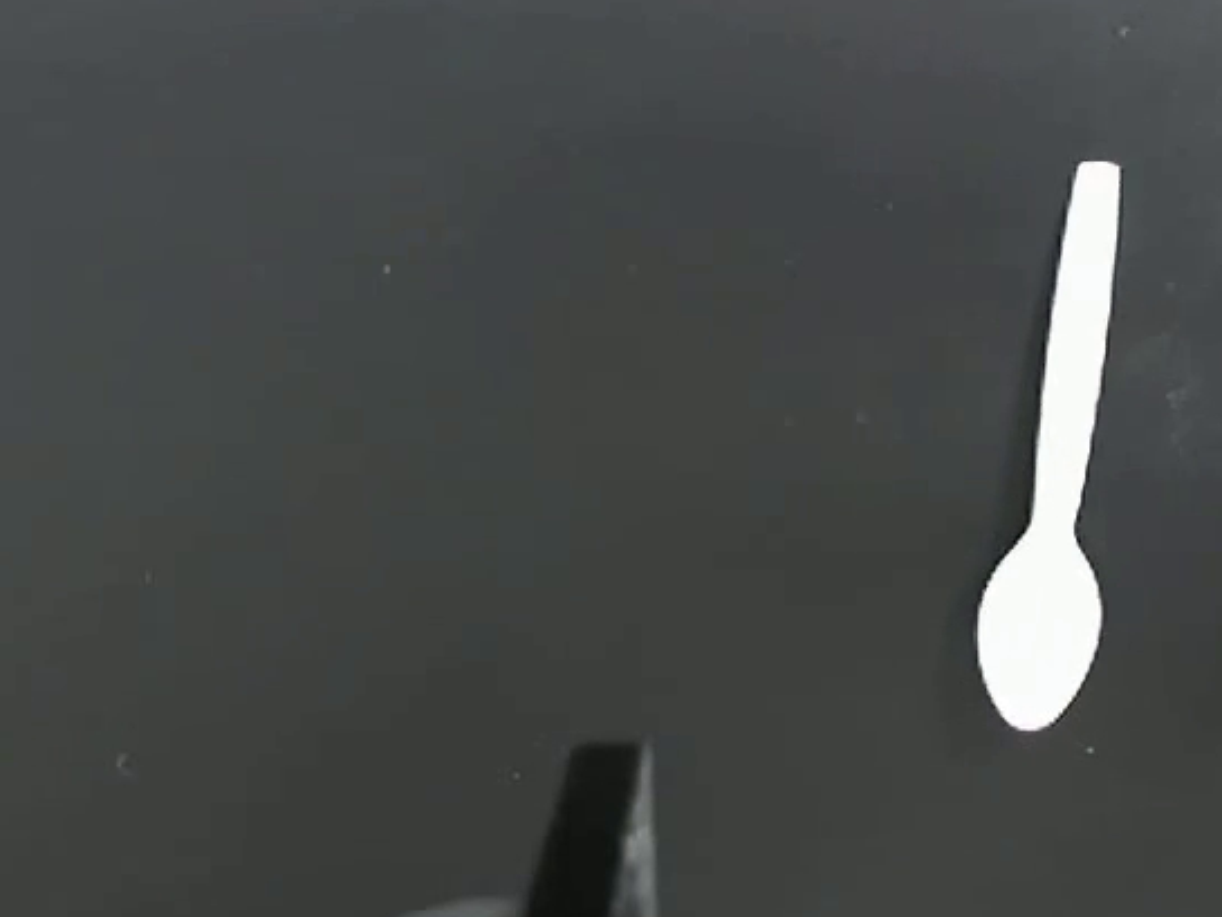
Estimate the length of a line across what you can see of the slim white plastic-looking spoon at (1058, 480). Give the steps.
Actual size ≈ 15.0 cm
Edges: (1023, 730), (1104, 162)
Size in pixels = √((1104 - 1023)² + (730 - 162)²) = 574 px
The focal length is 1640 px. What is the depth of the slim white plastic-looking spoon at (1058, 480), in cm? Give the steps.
Depth = focal length × actual size / size in pixels = 1640 × 15.0 / 574 = 42.9 cm
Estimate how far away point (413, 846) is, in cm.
47.8
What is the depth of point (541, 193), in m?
0.39
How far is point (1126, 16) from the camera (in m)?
0.37
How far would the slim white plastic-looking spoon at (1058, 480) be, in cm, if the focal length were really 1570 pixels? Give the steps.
Depth = focal length × actual size / size in pixels = 1570 × 15.0 / 574 = 41.0 cm
